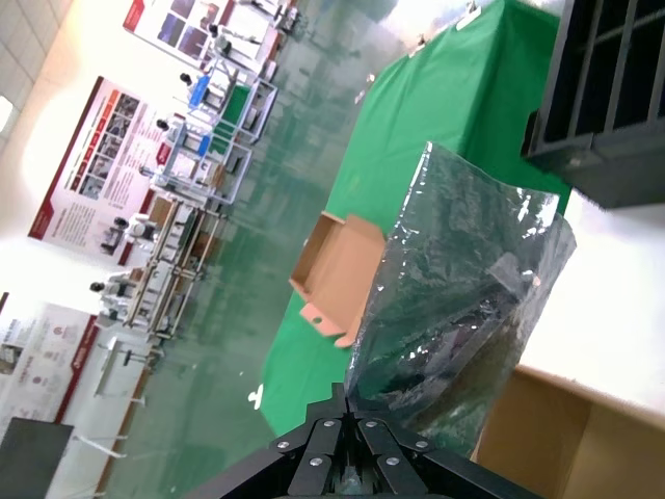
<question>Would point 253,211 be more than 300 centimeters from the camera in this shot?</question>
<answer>yes</answer>
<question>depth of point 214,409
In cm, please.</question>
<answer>The distance between the lens and point 214,409 is 469.1 centimeters.</answer>
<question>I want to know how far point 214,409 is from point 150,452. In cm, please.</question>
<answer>A string stretched from point 214,409 to point 150,452 would measure 256.5 centimeters.</answer>
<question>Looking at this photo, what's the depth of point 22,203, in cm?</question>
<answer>Point 22,203 has a depth from the camera of 706.9 centimeters.</answer>
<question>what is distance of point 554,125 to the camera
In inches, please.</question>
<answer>Seen from the camera, point 554,125 lies at a depth of 18.1 inches.</answer>
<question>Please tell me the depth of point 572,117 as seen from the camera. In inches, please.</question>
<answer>Point 572,117 sits 18.3 inches from the camera.</answer>
